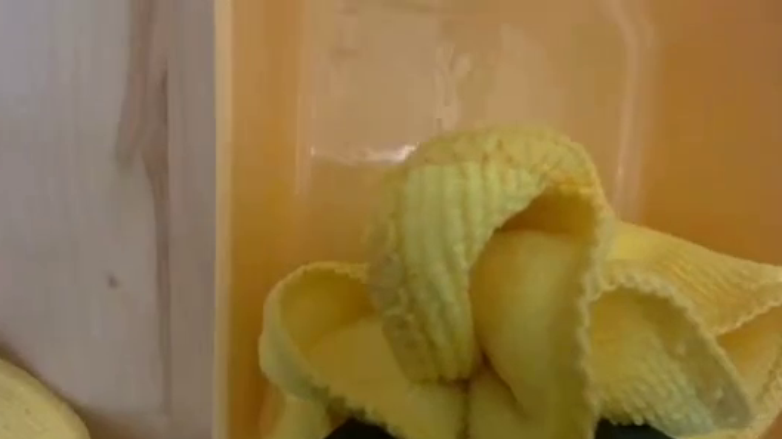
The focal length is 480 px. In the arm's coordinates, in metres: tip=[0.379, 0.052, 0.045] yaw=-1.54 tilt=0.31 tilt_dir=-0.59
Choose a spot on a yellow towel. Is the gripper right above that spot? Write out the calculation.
Yellow towel: at (532, 318)
Where the gripper would land: (446, 317)
Gap right in the image: about -0.004 m
Gap up in the image: about 0.017 m
Image right, in the arm's axes = (cos(yaw), sin(yaw)) = (cos(-1.54), sin(-1.54)) = (0.031, -1.000)
Image up, in the arm's axes = (-sin(yaw), cos(yaw)) = (1.000, 0.031)
Move = gap right * image right + gap up * image up = -0.004 * (0.031, -1.000) + 0.017 * (1.000, 0.031) = (0.017, 0.005) m
New position = tip + move = (0.379, 0.052) + (0.017, 0.005) = (0.396, 0.057) m
Length of the move = sqrt(0.017^2 + 0.005^2) = 0.018 m
Lined up (within 0.02 m)? 0.018 < 0.02, so yes
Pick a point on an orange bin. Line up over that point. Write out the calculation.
Orange bin: at (361, 71)
Where the gripper would land: (446, 317)
Gap right in the image: about -0.024 m
Gap up in the image: about 0.071 m
Image right, in the arm's axes = (cos(yaw), sin(yaw)) = (cos(-1.54), sin(-1.54)) = (0.031, -1.000)
Image up, in the arm's axes = (-sin(yaw), cos(yaw)) = (1.000, 0.031)
Move = gap right * image right + gap up * image up = -0.024 * (0.031, -1.000) + 0.071 * (1.000, 0.031) = (0.070, 0.026) m
New position = tip + move = (0.379, 0.052) + (0.070, 0.026) = (0.449, 0.078) m
Length of the move = sqrt(0.070^2 + 0.026^2) = 0.075 m
Already lined up (within 0.02 m)? 0.075 >= 0.02, so no
